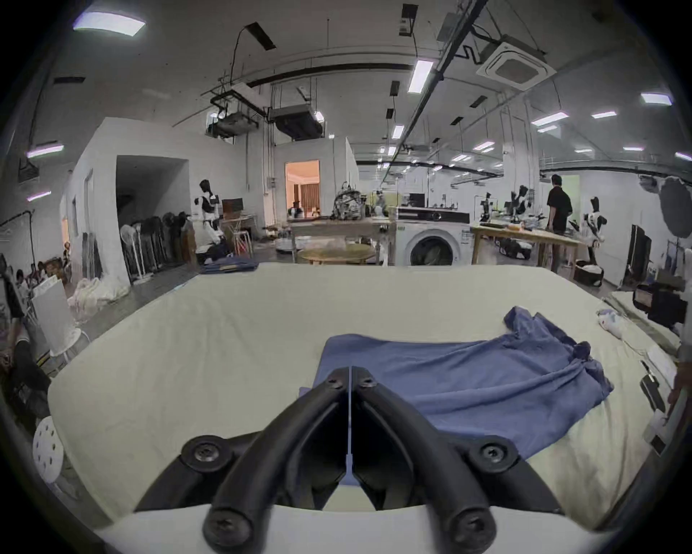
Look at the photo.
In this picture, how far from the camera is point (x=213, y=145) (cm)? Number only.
392.3
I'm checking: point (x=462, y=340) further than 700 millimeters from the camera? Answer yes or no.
no
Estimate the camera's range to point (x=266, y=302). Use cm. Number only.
61.3
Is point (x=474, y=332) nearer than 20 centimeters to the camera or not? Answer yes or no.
no
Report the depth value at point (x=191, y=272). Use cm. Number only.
292.2
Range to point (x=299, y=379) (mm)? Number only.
334
